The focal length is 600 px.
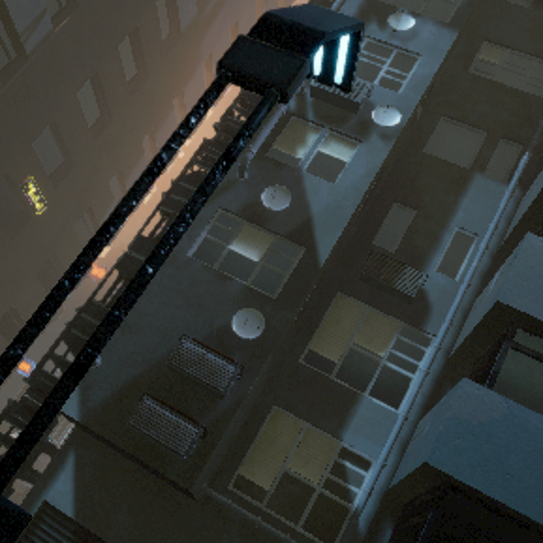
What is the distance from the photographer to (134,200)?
123 inches

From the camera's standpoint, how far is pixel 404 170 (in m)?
15.3

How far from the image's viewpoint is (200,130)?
164ft

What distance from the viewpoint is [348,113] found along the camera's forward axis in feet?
46.3

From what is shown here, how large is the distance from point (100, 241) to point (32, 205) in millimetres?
23609

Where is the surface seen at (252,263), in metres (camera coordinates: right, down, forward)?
(-0.46, -0.12, 12.35)

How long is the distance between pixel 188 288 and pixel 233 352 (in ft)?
5.36

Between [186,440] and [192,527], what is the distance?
225 centimetres

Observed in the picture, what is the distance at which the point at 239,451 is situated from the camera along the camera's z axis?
466 inches

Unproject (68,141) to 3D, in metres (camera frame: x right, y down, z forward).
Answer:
(-8.78, -5.47, 25.18)

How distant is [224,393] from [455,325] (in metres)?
5.57

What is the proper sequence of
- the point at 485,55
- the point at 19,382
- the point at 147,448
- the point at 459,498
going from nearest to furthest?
the point at 459,498, the point at 147,448, the point at 485,55, the point at 19,382

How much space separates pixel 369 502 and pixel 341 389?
2.25 meters

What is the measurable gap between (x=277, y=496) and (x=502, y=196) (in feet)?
28.7

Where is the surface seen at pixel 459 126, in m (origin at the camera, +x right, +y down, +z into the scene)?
(4.66, -3.62, 16.12)

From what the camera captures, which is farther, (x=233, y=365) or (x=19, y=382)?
(x=19, y=382)

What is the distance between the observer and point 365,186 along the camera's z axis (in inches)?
517

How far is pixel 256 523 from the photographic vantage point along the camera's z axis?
1081 cm

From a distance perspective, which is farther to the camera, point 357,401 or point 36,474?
point 36,474

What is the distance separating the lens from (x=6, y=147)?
71.5ft

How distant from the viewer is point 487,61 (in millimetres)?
17167

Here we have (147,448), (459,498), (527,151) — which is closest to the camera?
(459,498)

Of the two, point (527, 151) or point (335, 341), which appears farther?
point (527, 151)
